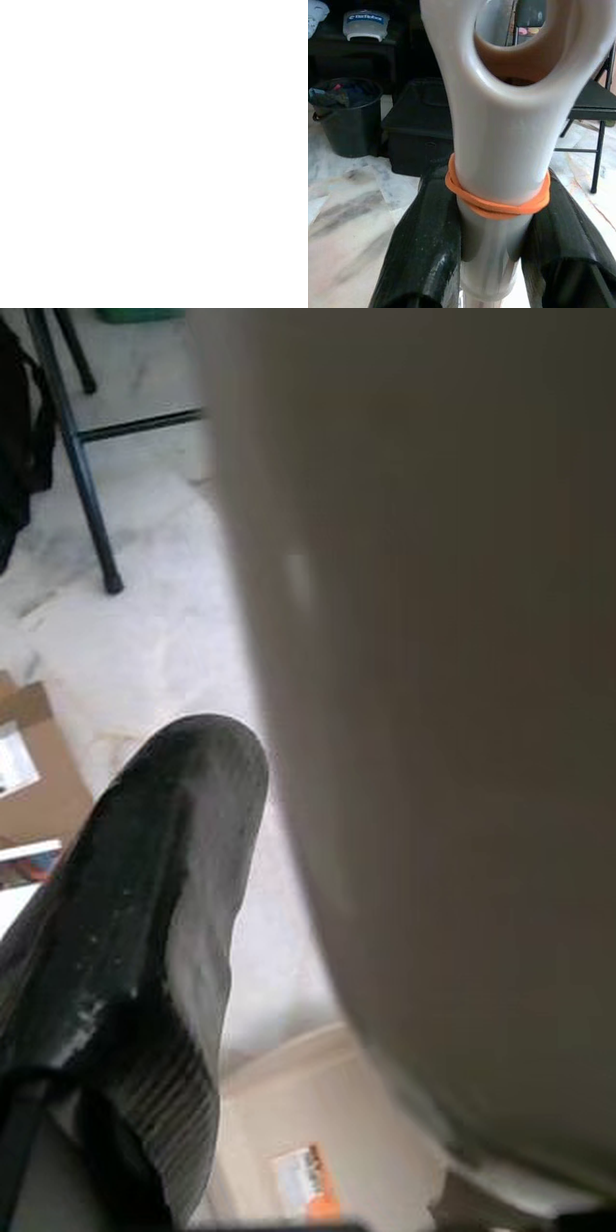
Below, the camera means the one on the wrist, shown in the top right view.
If you measured from the camera, would the spot at pixel column 324, row 156 or the spot at pixel column 316, row 204 be closer? Reply in plain English.
The spot at pixel column 316, row 204, it seems.
If you measured from the camera, would the spot at pixel column 608, row 219 or the spot at pixel column 484, row 266 be closer? Reply in plain English.
The spot at pixel column 484, row 266, it seems.
If you measured from the camera, would the spot at pixel column 359, row 124 or the spot at pixel column 463, row 185 be closer? Reply in plain English.
The spot at pixel column 463, row 185, it seems.
What's the depth of the spot at pixel column 595, row 169 in this frame? Measure in cm. Reply in plain English.
I'd estimate 111.9 cm.
What's the as-the-crow-flies distance from the spot at pixel column 324, row 156 to the spot at pixel column 595, row 169? Measure in cm. Reply in plain English.
Around 119.9 cm.
